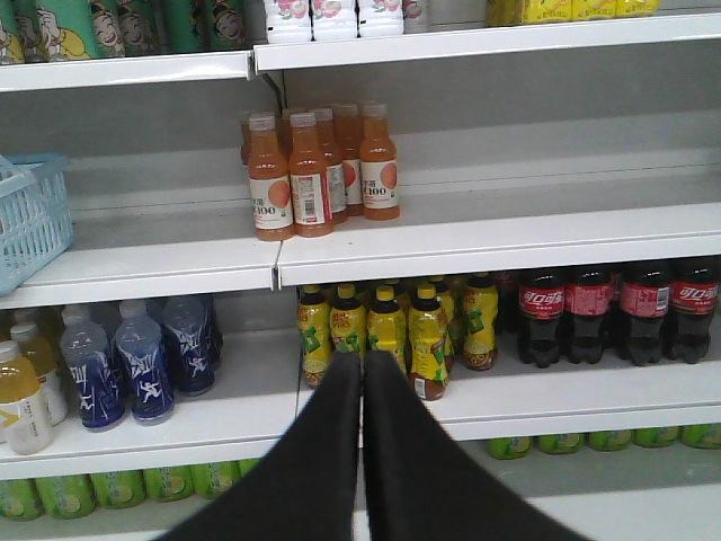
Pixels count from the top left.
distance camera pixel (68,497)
109.2 centimeters
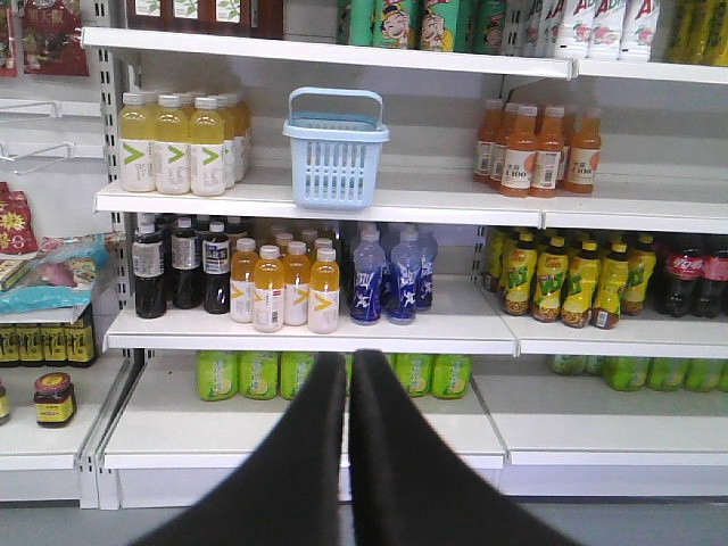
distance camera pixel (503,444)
130.5 centimeters
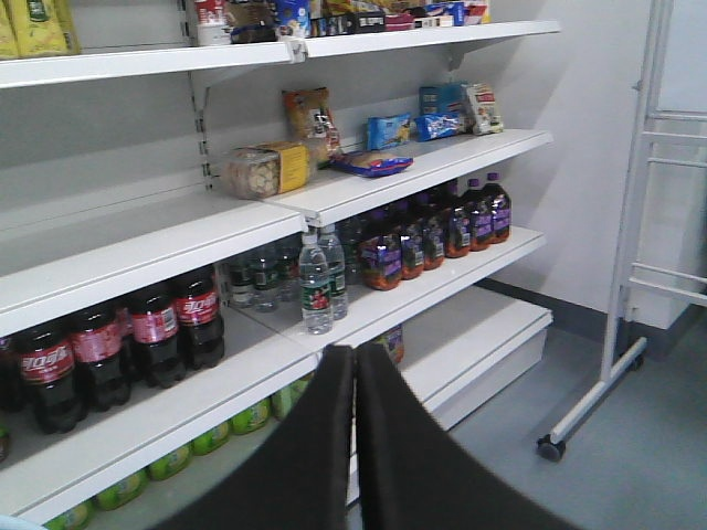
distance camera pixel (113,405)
97.9 centimeters
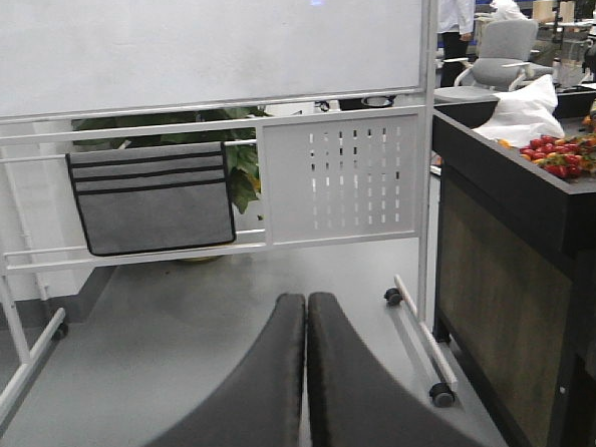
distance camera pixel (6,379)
160.8 centimeters
